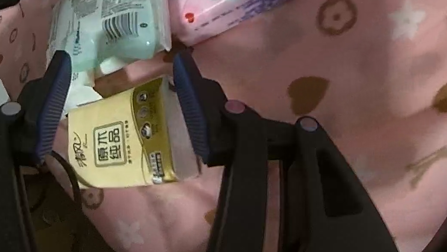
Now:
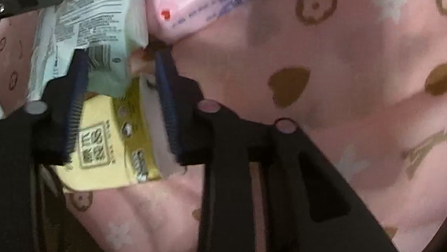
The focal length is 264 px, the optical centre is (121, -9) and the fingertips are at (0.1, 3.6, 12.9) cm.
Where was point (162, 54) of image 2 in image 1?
[182, 56]
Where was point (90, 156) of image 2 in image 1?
[105, 154]
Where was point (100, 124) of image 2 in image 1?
[118, 123]
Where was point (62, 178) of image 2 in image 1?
[78, 173]
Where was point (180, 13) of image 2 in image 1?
[204, 16]
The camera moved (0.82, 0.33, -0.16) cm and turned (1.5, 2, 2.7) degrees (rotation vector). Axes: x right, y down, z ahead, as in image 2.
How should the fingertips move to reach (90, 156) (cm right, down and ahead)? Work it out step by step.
In image 1: (105, 154)
Lens distortion: too large to triangulate
Depth ≈ 11.4 cm
Right of the camera ≈ -1.6 cm
Down from the camera ≈ 8.3 cm
From the fingertips = (right, down, depth) - fingertips = (-1.6, 8.3, 11.4) - (0.1, 3.6, 12.9) = (-1.7, 4.7, -1.5) cm
Between the fingers? no
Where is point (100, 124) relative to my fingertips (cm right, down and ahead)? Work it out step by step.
In image 1: (118, 123)
Lens distortion: too large to triangulate
Depth ≈ 12.0 cm
Right of the camera ≈ -1.0 cm
Down from the camera ≈ 6.6 cm
From the fingertips = (right, down, depth) - fingertips = (-1.0, 6.6, 12.0) - (0.1, 3.6, 12.9) = (-1.1, 3.0, -0.9) cm
Between the fingers? no
